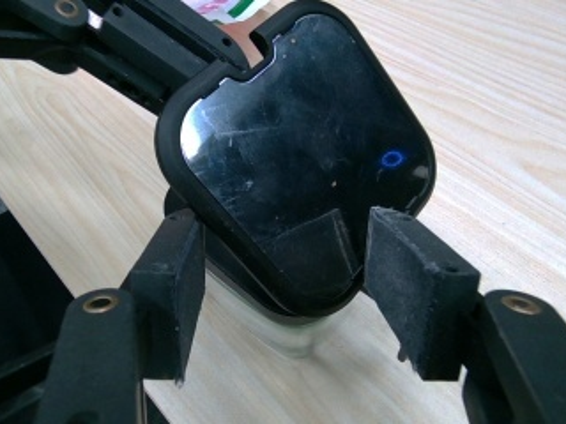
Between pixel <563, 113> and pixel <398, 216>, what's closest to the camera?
Between pixel <563, 113> and pixel <398, 216>, the one closer to the camera is pixel <398, 216>.
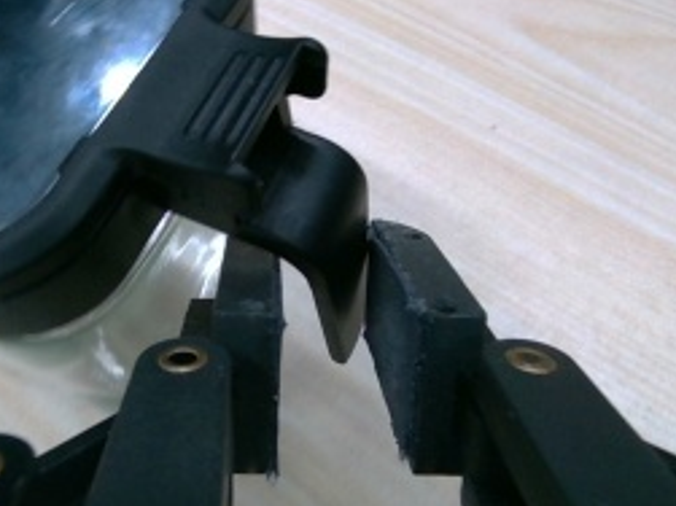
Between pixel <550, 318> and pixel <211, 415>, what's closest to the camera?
Between pixel <550, 318> and pixel <211, 415>, the one closer to the camera is pixel <211, 415>.
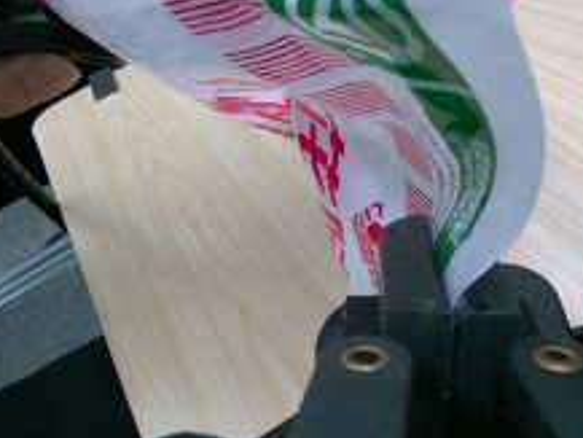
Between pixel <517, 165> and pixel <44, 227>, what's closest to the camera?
Between pixel <517, 165> and pixel <44, 227>, the one closer to the camera is pixel <517, 165>.
